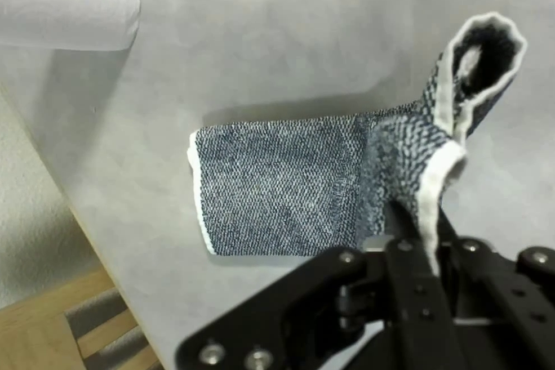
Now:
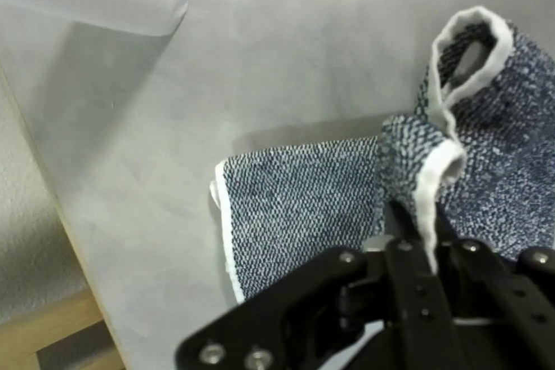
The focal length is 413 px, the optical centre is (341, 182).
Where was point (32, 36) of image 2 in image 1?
[25, 63]
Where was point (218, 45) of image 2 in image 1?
[166, 52]
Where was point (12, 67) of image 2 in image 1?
[14, 90]
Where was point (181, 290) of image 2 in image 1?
[169, 252]
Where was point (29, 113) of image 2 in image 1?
[32, 125]
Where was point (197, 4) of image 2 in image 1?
[145, 21]
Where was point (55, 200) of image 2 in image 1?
[63, 193]
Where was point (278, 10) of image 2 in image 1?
[207, 18]
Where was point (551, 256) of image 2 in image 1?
on the gripper
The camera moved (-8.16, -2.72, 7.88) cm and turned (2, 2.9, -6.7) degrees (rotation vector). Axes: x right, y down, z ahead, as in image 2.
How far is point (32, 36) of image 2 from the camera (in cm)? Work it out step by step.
In image 1: (25, 63)
Lens distortion: small
Corrected for the turn = (25, 63) rotated by (-2, -2.9, 6.7) degrees = (10, 36)
Parallax in x = 10 − 32 = -22 px
Pixels from centre = 10 − 341 = -331 px
Depth = (focal length × move right − pixels from centre × move ahead) / parallax = (413 × (-8.16) − (-331) × 7.88) / (-22) = (-3370.08 − (-2608.28)) / (-22) = -761.8 / (-22) = 34.6 cm
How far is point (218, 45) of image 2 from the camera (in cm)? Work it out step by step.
In image 1: (166, 52)
Lens distortion: small
Corrected for the turn = (166, 52) rotated by (-2, -2.9, 6.7) degrees = (159, 44)
Parallax in x = 159 − 218 = -59 px
Pixels from centre = 159 − 341 = -182 px
Depth = (focal length × move right − pixels from centre × move ahead) / parallax = (413 × (-8.16) − (-182) × 7.88) / (-59) = (-3370.08 − (-1434.16)) / (-59) = -1935.92 / (-59) = 32.8 cm
